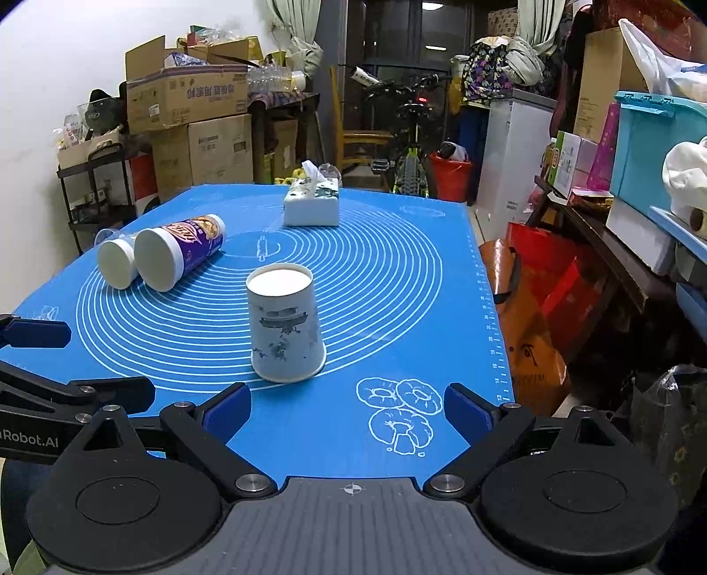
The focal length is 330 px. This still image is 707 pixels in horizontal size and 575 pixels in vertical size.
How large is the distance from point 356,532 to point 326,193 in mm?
528

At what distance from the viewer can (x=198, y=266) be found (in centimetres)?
42.2

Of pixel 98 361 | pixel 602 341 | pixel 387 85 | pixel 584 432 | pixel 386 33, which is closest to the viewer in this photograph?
pixel 584 432

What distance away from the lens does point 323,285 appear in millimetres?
390

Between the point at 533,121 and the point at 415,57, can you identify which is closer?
the point at 533,121

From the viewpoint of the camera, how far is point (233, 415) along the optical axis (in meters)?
0.115

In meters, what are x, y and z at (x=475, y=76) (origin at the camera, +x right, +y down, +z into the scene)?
(0.796, -1.505, 1.620)

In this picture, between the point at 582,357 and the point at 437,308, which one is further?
the point at 582,357

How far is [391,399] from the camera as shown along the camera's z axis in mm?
257

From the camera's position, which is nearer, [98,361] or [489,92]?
[98,361]

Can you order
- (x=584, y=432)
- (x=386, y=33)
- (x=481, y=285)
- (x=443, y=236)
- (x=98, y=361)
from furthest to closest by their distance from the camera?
(x=386, y=33)
(x=443, y=236)
(x=481, y=285)
(x=98, y=361)
(x=584, y=432)

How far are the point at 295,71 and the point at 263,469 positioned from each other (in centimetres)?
213.7

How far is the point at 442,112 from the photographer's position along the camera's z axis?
7.789ft

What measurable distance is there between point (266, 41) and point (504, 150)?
5.495 ft

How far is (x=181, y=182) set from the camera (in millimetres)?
1106

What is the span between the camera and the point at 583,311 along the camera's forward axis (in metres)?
0.696

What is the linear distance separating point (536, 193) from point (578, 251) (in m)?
0.427

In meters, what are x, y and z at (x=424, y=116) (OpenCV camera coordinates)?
(0.259, -0.689, 1.003)

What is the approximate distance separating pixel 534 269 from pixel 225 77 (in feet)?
4.540

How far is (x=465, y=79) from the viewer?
165.9 cm

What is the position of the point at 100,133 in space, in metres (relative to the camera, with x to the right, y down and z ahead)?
(-1.004, -0.710, 0.890)

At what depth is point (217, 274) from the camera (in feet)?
1.333

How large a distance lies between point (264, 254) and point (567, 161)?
982 millimetres
